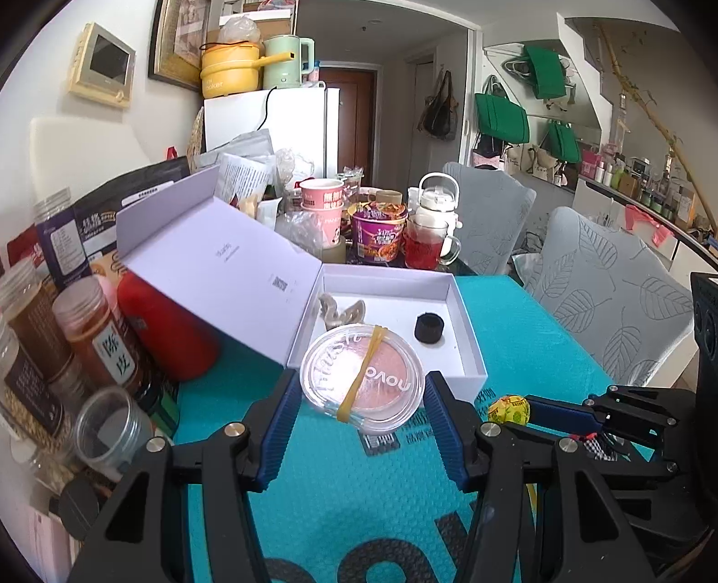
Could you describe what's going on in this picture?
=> A gripper with dark jaws is at a round, clear-lidded container with a yellow band across it, in front of an open white box on a turquoise-covered table. Jars and packages crowd the left side, with cups and a kettle at the back. Beyond the table are chairs with grey leaf-patterned covers, hanging green bags and a doorway.
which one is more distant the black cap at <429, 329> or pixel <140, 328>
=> black cap at <429, 329>
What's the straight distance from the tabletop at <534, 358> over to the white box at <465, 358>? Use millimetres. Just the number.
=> 130
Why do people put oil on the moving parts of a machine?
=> Oil reduces friction, so the parts move smoothly and wear out more slowly.
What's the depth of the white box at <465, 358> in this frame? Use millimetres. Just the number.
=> 346
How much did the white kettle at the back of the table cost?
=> Can't tell from the photo.
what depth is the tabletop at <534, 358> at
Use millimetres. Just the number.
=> 361
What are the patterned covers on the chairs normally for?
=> They protect the chairs from dirt and wear while also decorating them.
